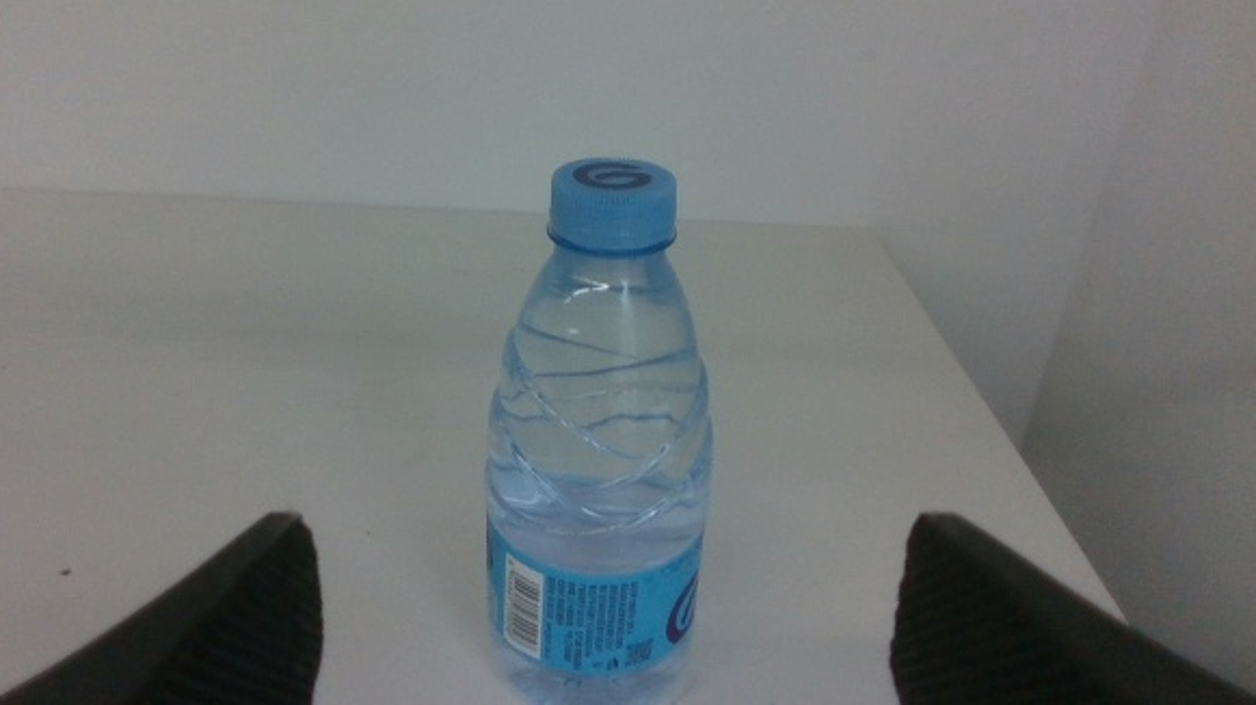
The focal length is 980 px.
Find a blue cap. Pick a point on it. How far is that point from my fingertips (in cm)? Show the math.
Where the fingertips would meet: pixel (618, 575), depth ≈ 11.9 cm
Blue cap: pixel (610, 193), depth ≈ 23.1 cm
Forward = object depth − fingertip depth = 23.1 − 11.9 = 11.2 cm
Right of the fingertips ≈ 0.5 cm
Down from the fingertips ≈ -6.0 cm
Distance = √(forward² + right² + down²) = √(11.2² + 0.5² + (-6.0)²) = 12.7 cm
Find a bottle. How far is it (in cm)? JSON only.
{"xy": [599, 431], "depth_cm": 24.3}
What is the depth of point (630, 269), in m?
0.233
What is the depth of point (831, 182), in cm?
63.9
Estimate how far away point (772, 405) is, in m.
0.453
